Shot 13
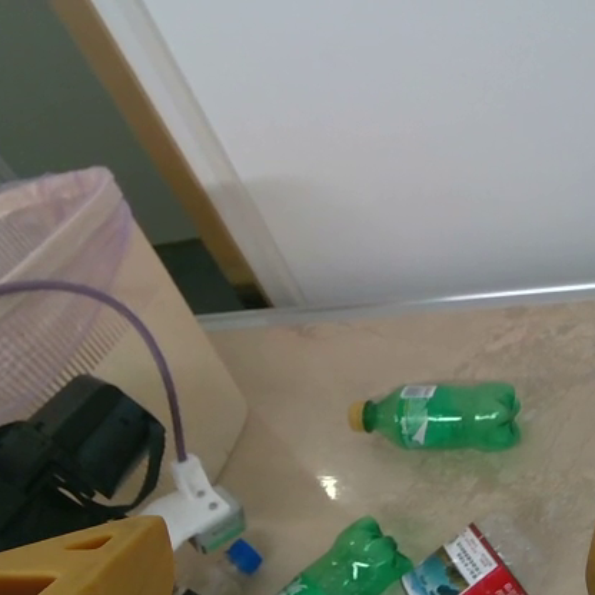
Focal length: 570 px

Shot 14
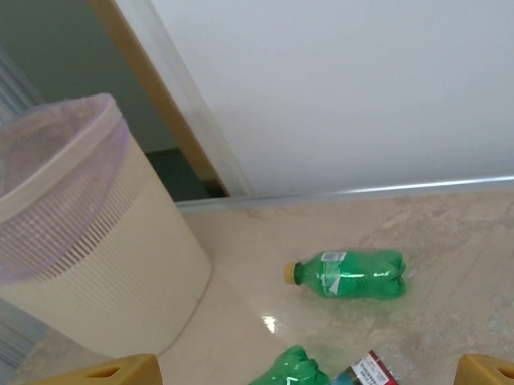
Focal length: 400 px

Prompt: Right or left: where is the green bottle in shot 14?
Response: Right

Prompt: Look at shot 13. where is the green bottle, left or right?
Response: Right

